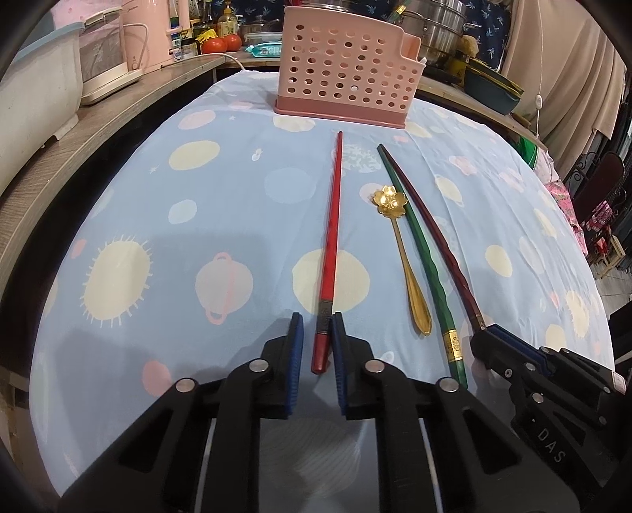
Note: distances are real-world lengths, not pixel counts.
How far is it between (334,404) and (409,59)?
351 mm

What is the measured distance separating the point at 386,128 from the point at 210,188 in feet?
0.770

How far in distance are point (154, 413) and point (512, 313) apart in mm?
225

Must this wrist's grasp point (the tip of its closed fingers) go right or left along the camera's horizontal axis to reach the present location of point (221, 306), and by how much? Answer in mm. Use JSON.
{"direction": "left", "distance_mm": 53}

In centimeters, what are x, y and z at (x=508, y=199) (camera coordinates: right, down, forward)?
(24.7, -7.2, 23.4)

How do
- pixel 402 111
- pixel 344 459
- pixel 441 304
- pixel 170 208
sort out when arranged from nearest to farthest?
pixel 344 459 < pixel 441 304 < pixel 170 208 < pixel 402 111

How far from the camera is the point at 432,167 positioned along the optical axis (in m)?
0.237

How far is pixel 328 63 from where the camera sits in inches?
8.60

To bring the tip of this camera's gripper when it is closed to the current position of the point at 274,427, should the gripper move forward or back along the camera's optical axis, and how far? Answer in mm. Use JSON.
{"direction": "back", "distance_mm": 37}

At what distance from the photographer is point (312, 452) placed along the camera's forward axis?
0.088 metres

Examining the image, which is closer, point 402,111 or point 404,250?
point 404,250

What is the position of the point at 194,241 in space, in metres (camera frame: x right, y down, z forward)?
(-0.080, -0.009, 0.146)

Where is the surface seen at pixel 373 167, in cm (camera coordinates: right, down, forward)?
(5.4, -8.4, 21.6)

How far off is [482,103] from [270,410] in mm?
959

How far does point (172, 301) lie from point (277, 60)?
62.9 centimetres

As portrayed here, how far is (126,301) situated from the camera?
0.115m

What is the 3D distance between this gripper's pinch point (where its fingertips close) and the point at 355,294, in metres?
0.028

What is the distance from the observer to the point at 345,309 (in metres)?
0.135

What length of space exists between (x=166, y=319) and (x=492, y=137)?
0.650m

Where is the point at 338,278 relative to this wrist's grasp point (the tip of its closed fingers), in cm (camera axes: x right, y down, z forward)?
(1.3, -2.1, 1.5)

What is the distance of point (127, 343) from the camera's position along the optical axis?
0.102 m

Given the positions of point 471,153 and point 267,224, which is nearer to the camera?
point 267,224

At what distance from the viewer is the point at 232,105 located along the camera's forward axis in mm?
267

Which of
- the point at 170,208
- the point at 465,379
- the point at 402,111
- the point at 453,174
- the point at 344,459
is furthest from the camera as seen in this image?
the point at 402,111

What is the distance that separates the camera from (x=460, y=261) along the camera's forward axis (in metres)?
0.165

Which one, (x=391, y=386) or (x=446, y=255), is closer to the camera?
(x=391, y=386)

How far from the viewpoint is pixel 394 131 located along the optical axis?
0.912 ft
